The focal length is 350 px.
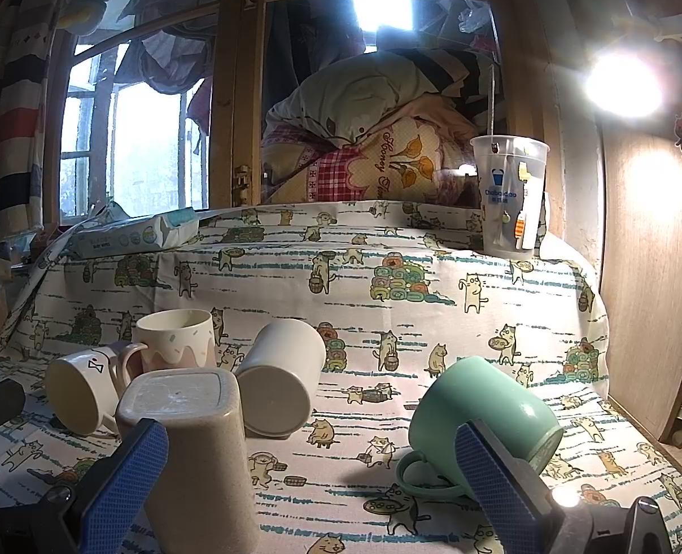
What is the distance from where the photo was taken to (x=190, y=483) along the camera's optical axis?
0.434 feet

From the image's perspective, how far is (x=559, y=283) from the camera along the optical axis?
1.361ft

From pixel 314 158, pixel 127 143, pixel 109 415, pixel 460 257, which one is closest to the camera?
pixel 109 415

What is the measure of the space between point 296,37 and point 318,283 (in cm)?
92.4

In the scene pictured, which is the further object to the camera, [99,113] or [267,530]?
[99,113]

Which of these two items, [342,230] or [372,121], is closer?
[342,230]

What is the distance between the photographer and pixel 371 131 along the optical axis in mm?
596

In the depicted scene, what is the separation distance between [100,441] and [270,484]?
0.17 metres

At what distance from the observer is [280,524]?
0.584 feet

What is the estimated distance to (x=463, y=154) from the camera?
652 mm

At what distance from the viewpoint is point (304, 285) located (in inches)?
17.46

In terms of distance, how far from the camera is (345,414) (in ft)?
1.07

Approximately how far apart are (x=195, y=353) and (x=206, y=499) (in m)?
0.19

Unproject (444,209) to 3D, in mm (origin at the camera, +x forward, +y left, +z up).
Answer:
(577, -178, 120)

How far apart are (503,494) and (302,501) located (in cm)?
18.0

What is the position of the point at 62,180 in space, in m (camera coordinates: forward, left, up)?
(1.085, 1.154, 0.461)

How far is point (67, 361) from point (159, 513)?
18.9 centimetres

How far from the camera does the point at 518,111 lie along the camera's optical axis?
527mm

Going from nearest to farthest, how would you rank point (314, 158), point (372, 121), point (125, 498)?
point (125, 498) → point (372, 121) → point (314, 158)

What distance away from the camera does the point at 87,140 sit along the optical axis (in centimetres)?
111.9

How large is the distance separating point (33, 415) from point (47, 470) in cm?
12.2

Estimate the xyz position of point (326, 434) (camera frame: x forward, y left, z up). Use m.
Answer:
(0.289, 0.012, -0.141)

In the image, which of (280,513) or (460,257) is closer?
(280,513)
